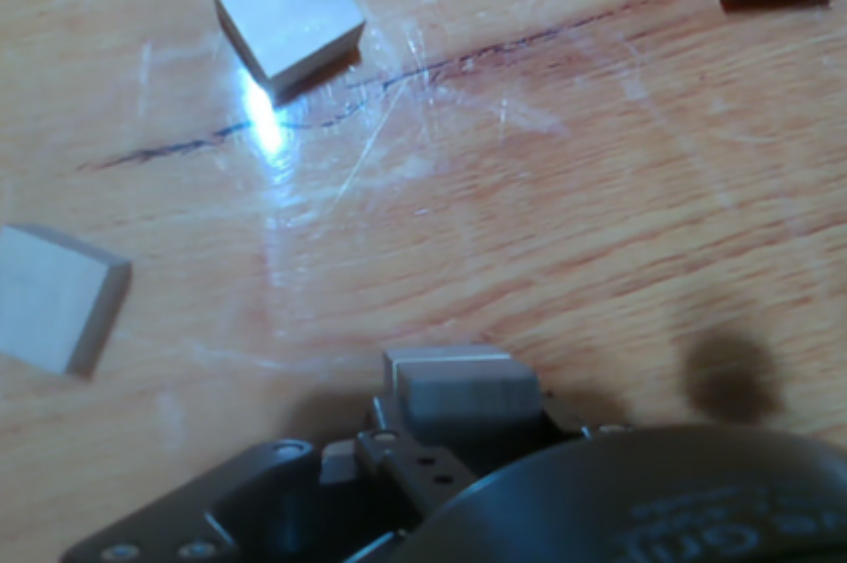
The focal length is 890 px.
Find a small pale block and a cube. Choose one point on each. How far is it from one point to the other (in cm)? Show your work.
Small pale block: at (40, 312), depth ≈ 22.5 cm
Cube: at (292, 18), depth ≈ 22.8 cm
Offset in the image plane ≈ 9.7 cm
Depth offset = 22.8 - 22.5 = 0.3 cm
Straight-line distance = √(offset in the image plane² + depth offset²) = √(9.7² + 0.3²) = 9.7 cm
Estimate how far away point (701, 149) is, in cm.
25.7
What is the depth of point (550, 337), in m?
0.26
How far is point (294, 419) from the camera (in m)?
0.26
